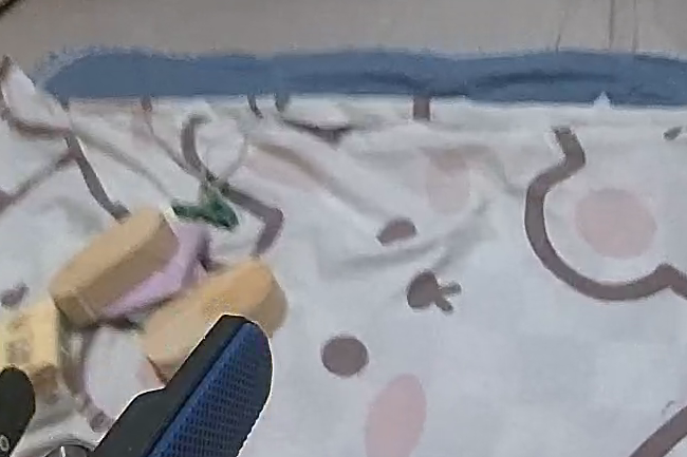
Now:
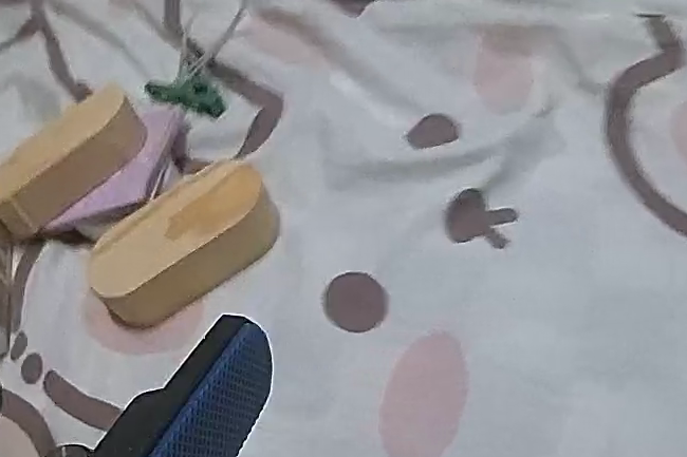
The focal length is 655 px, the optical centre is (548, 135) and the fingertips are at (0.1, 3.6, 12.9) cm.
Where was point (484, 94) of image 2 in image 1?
[433, 201]
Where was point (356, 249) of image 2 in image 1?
[344, 319]
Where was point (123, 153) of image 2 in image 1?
[162, 258]
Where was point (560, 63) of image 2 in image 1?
[491, 173]
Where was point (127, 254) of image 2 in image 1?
[172, 333]
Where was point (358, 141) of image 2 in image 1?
[342, 243]
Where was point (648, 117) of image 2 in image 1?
[558, 209]
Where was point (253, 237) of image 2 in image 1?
[268, 315]
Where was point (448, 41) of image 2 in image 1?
[405, 163]
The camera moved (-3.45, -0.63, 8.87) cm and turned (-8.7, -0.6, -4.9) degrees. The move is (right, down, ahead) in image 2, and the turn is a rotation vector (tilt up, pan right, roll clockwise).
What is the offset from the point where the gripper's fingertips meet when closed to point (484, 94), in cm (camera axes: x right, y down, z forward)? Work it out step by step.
Match in image 1: (433, 201)
Lens distortion: small
Corrected for the turn = (433, 201) rotated by (8.7, 0.6, 4.9) degrees = (439, 92)
Shift in x = 439 - 484 = -45 px
Pixels from centre = 439 - 548 = -109 px
Depth = (focal length * move right - pixels from centre * move ahead) / shift = (655 * (-3.45) - (-109) * 8.87) / (-45) = (-2259.75 - (-966.83)) / (-45) = -1292.92 / (-45) = 28.7 cm
Right of the camera = (x - centre x) * depth / focal length = (484 - 548) * 28.7 / 655 = -2.8 cm
Down from the camera = (y - centre y) * depth / focal length = (94 - 135) * 28.7 / 655 = -1.8 cm
Offset = (right, down, depth) - fingertips = (-2.8, -1.8, 28.7) - (0.1, 3.6, 12.9) = (-2.9, -5.4, 15.8) cm
Would closing now pinch that exact spot? no
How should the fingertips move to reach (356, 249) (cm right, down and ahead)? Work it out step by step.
Match in image 1: (344, 319)
Lens distortion: too large to triangulate
Estimated depth ~ 24.2 cm
Right of the camera ~ -7.4 cm
Down from the camera ~ 4.4 cm
Offset = (right, down, depth) - fingertips = (-7.4, 4.4, 24.2) - (0.1, 3.6, 12.9) = (-7.5, 0.8, 11.3) cm
Would closing now pinch that exact spot? no
